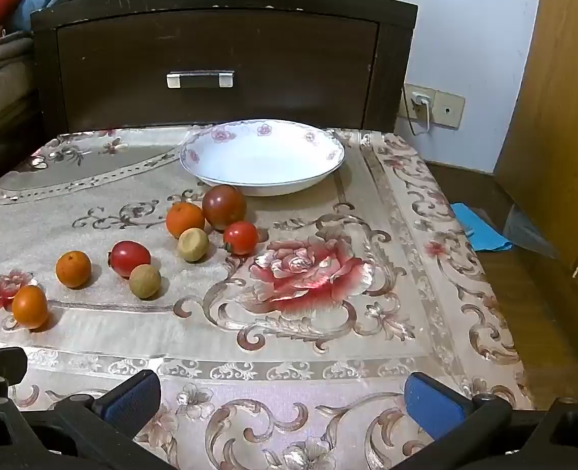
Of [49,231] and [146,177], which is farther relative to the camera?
[146,177]

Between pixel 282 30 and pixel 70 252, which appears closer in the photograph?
pixel 70 252

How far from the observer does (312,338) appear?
252 mm

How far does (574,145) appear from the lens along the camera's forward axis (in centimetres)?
61.5

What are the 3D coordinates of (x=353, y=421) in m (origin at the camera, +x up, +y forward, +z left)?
(-0.110, 0.202, -0.039)

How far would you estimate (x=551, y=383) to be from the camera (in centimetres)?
52.5

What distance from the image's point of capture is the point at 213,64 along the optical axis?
471 millimetres

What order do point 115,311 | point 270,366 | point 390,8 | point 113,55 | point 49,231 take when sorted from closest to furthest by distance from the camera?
point 270,366 → point 115,311 → point 49,231 → point 390,8 → point 113,55

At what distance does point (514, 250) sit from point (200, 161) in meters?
0.808

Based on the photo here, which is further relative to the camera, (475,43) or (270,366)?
(475,43)

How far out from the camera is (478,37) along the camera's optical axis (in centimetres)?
77.4

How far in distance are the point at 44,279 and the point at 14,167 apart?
27.3 centimetres

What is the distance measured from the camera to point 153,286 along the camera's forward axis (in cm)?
27.3

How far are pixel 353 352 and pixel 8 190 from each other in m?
0.456

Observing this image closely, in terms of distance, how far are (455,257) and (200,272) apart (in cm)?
23.0

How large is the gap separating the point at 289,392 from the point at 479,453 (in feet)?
0.558

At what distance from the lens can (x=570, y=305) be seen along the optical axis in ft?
1.984

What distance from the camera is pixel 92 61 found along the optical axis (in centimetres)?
45.3

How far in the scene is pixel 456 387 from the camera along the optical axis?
0.714 ft

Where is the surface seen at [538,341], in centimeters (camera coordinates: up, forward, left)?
(-19.7, 60.7, -50.1)

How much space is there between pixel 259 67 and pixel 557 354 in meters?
0.737

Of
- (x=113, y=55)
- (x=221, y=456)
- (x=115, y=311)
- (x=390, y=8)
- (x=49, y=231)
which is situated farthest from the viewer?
(x=113, y=55)

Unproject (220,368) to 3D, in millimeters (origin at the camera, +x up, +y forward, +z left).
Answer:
(-86, 230, 45)
